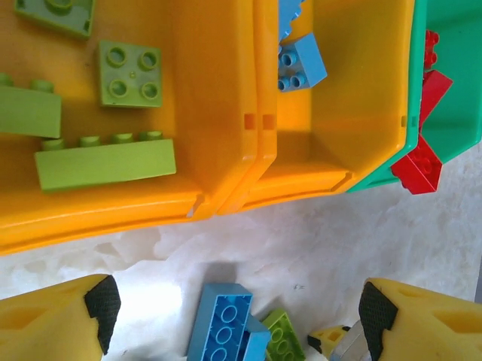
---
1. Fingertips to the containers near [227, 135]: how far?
2.9 inches
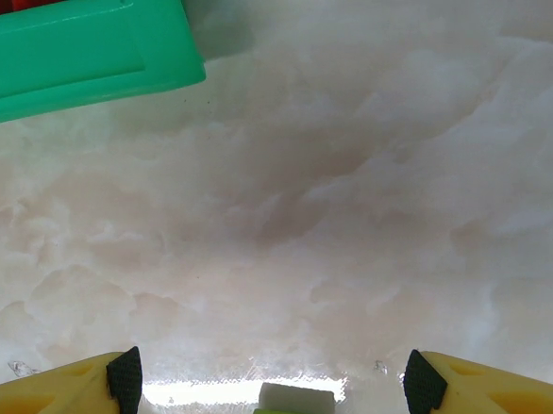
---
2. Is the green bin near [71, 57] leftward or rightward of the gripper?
Left
